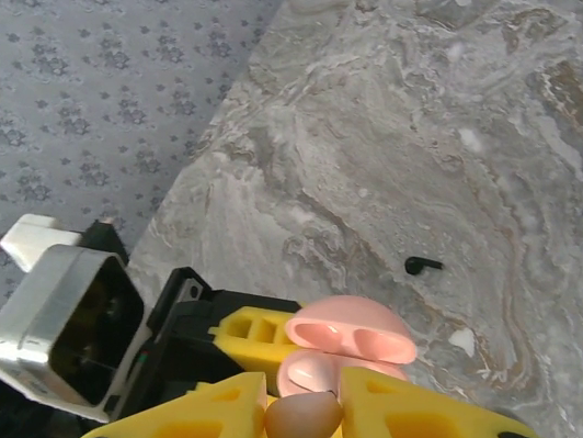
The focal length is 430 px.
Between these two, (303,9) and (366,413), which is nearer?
(366,413)

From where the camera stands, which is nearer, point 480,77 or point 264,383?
point 264,383

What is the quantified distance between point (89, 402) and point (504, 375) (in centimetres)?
27.1

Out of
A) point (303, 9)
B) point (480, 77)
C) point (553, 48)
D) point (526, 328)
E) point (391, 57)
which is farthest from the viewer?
point (303, 9)

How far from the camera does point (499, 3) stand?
0.420 meters

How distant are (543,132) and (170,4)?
1.820ft

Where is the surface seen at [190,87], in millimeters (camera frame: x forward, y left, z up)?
(713, 168, 217)

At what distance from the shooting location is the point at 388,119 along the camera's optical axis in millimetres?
457

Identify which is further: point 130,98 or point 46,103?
point 130,98

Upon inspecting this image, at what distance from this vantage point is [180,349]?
0.185m

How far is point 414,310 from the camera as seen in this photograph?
358 millimetres

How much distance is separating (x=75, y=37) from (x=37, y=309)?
0.586 metres

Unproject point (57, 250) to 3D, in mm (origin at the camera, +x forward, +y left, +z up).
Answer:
(142, 77, -11)

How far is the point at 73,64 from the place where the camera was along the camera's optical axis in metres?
0.605

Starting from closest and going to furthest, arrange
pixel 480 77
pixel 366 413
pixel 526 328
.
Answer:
pixel 366 413
pixel 526 328
pixel 480 77

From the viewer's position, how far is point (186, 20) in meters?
0.671

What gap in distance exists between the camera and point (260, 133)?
0.598m

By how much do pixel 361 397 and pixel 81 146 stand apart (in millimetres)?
677

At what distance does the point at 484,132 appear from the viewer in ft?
1.241

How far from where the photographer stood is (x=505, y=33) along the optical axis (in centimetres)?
40.3

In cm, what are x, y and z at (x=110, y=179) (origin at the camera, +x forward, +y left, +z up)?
(69.0, 29.1, 6.3)

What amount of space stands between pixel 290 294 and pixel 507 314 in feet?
0.702

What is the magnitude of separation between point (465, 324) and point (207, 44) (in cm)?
59.1
